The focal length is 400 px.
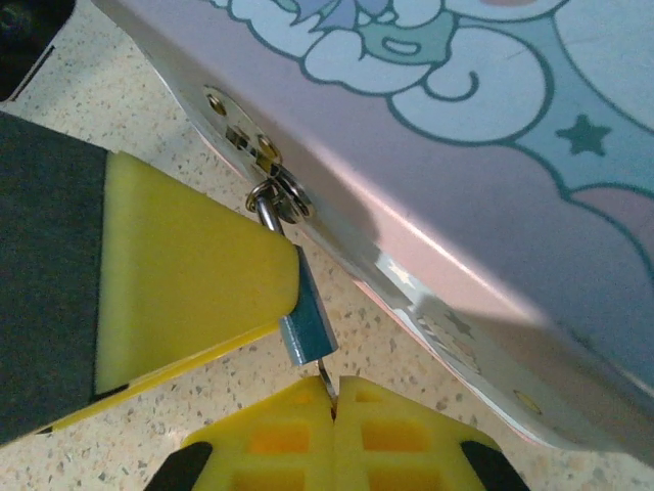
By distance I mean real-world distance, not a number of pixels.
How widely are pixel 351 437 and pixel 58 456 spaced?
0.153 m

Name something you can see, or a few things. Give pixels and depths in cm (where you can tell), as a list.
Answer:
- thin silvery key [325,380]
- padlock [309,325]: 8.3 cm
- brass clasp plate [240,127]

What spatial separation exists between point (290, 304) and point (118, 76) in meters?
0.215

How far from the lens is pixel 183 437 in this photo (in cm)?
14.4

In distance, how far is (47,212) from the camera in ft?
0.184

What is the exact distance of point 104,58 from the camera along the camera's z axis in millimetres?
235

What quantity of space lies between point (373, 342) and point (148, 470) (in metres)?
0.095

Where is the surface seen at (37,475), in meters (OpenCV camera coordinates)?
(-0.116, 0.090, 0.158)

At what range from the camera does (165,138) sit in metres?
0.198

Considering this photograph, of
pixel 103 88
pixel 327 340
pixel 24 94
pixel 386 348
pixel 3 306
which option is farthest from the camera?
pixel 24 94

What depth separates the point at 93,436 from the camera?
15.5cm

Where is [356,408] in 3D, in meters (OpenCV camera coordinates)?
(0.005, 0.030, 0.074)

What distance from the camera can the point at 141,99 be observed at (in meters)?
0.213

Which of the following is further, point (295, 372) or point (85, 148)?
point (295, 372)

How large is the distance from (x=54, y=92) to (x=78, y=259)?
246mm

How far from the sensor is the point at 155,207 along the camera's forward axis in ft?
0.206

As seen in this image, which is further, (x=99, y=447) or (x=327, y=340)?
(x=99, y=447)

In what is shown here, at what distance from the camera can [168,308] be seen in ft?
0.202
